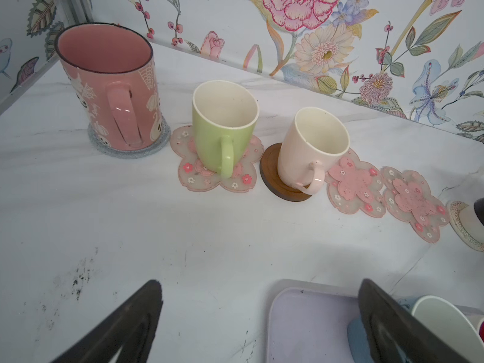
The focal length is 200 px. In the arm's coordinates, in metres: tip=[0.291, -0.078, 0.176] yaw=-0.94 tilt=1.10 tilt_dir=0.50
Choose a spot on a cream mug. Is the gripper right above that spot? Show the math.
Cream mug: pixel (314, 131)
Going straight down, the gripper lands at: (218, 316)
Offset right in the image ≈ 0.107 m
Offset up in the image ≈ 0.212 m
Image right, in the arm's axes = (cos(yaw), sin(yaw)) = (cos(-0.94), sin(-0.94)) = (0.590, -0.808)
Image up, in the arm's axes = (-sin(yaw), cos(yaw)) = (0.808, 0.590)
Move = offset right · image right + offset up · image up = 0.107 · (0.590, -0.808) + 0.212 · (0.808, 0.590) = (0.234, 0.039) m
Goal = tip + move = (0.291, -0.078) + (0.234, 0.039) = (0.525, -0.039) m
Distance to move = √(0.234² + 0.039²) = 0.237 m
Lined up (within 0.02 m)? 0.237 ≥ 0.02, so no
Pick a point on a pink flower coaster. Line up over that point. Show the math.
Pink flower coaster: pixel (411, 203)
Going straight down, the gripper lands at: (218, 316)
Offset right in the image ≈ 0.364 m
Offset up in the image ≈ 0.183 m
Image right, in the arm's axes = (cos(yaw), sin(yaw)) = (cos(-0.94), sin(-0.94)) = (0.590, -0.808)
Image up, in the arm's axes = (-sin(yaw), cos(yaw)) = (0.808, 0.590)
Move = offset right · image right + offset up · image up = 0.364 · (0.590, -0.808) + 0.183 · (0.808, 0.590) = (0.363, -0.186) m
Goal = tip + move = (0.291, -0.078) + (0.363, -0.186) = (0.654, -0.264) m
Distance to move = √(0.363² + (-0.186)²) = 0.408 m
Lined up before moving (within 0.02 m)? 0.408 ≥ 0.02, so no
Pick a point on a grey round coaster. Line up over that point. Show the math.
Grey round coaster: pixel (131, 154)
Going straight down, the gripper lands at: (218, 316)
Offset right in the image ≈ -0.144 m
Offset up in the image ≈ 0.181 m
Image right, in the arm's axes = (cos(yaw), sin(yaw)) = (cos(-0.94), sin(-0.94)) = (0.590, -0.808)
Image up, in the arm's axes = (-sin(yaw), cos(yaw)) = (0.808, 0.590)
Move = offset right · image right + offset up · image up = -0.144 · (0.590, -0.808) + 0.181 · (0.808, 0.590) = (0.061, 0.223) m
Goal = tip + move = (0.291, -0.078) + (0.061, 0.223) = (0.352, 0.145) m
Distance to move = √(0.061² + 0.223²) = 0.231 m
Lined up before moving (within 0.02 m)? 0.231 ≥ 0.02, so no
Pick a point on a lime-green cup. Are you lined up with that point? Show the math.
Lime-green cup: pixel (225, 107)
Going straight down, the gripper lands at: (218, 316)
Offset right in the image ≈ -0.025 m (measured parallel to the ground, though from here the point appears right of the landing spot)
Offset up in the image ≈ 0.232 m
Image right, in the arm's axes = (cos(yaw), sin(yaw)) = (cos(-0.94), sin(-0.94)) = (0.590, -0.808)
Image up, in the arm's axes = (-sin(yaw), cos(yaw)) = (0.808, 0.590)
Move = offset right · image right + offset up · image up = -0.025 · (0.590, -0.808) + 0.232 · (0.808, 0.590) = (0.173, 0.157) m
Goal = tip + move = (0.291, -0.078) + (0.173, 0.157) = (0.464, 0.079) m
Distance to move = √(0.173² + 0.157²) = 0.234 m
Lined up (within 0.02 m)? 0.234 ≥ 0.02, so no
